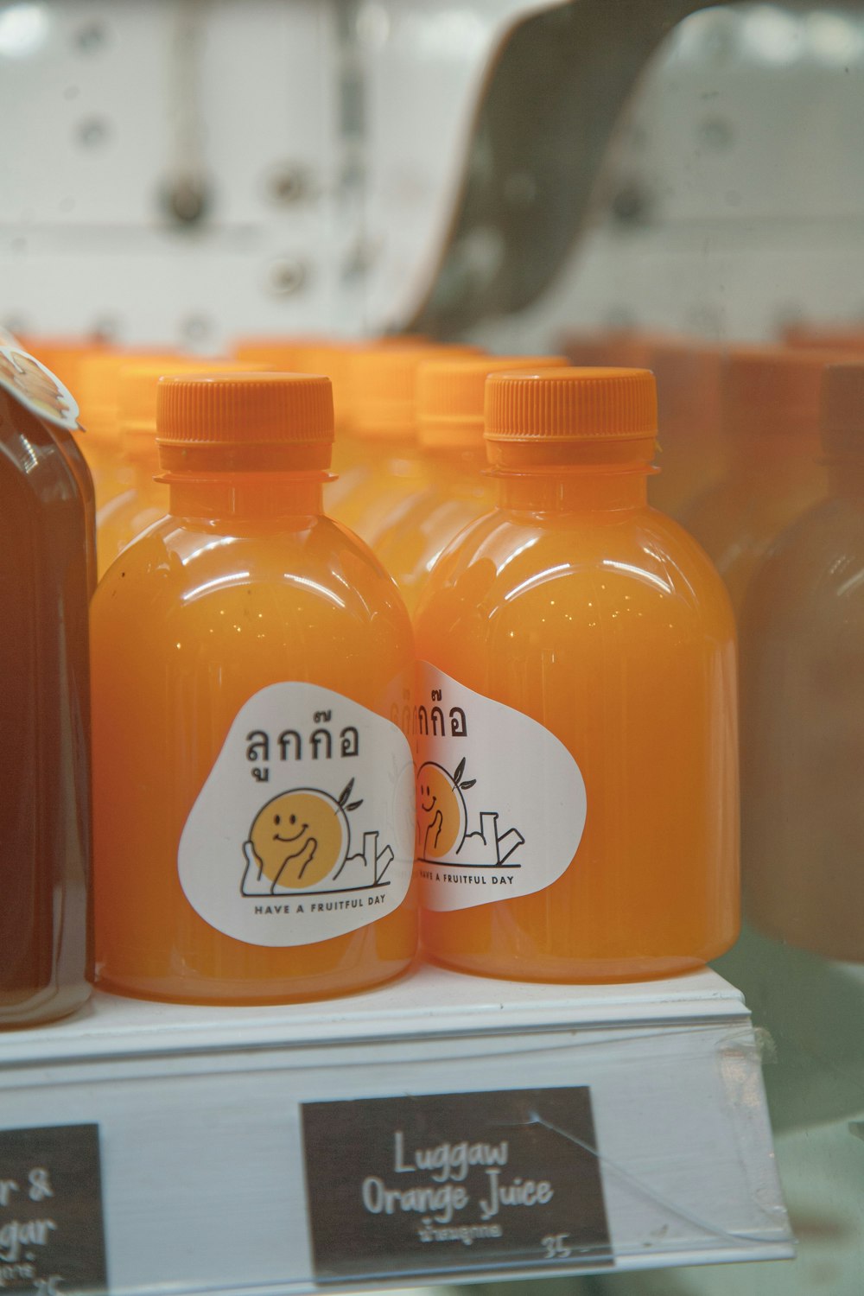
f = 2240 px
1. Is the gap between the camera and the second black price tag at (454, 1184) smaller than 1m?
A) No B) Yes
B)
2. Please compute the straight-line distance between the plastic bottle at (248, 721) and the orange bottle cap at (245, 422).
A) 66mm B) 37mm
A)
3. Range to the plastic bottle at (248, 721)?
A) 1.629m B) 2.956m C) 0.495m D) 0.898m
C)
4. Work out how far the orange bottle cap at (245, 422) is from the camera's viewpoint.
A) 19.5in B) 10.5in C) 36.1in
A)
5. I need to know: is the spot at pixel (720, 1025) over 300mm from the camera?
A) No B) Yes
B)
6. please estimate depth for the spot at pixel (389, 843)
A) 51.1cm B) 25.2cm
A)
